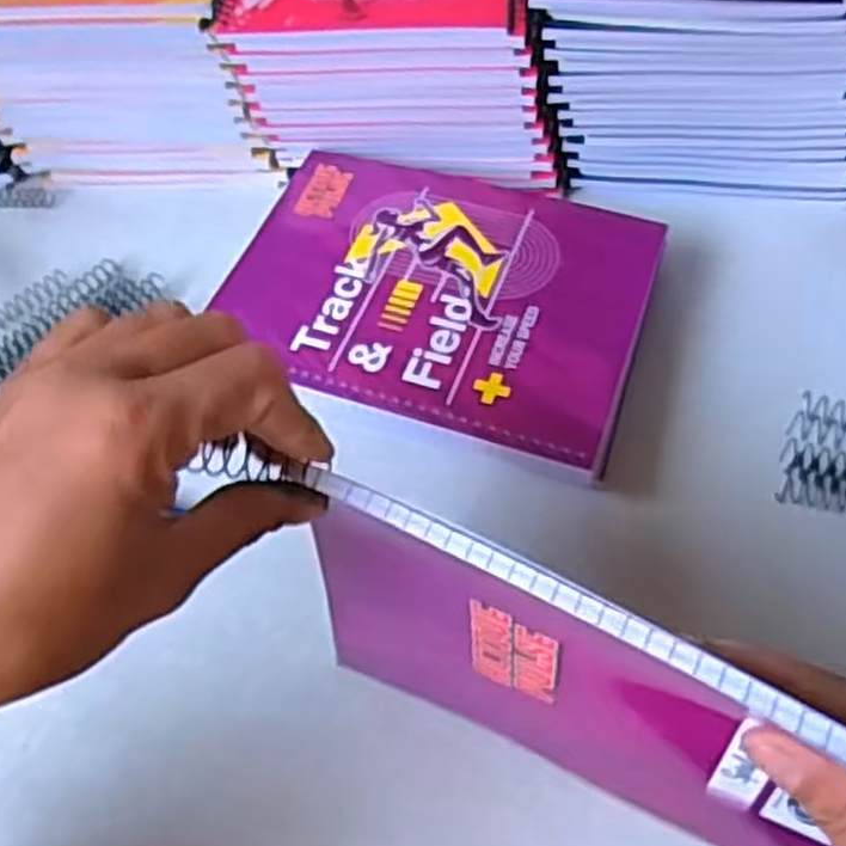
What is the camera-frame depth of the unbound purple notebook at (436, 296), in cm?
44.2
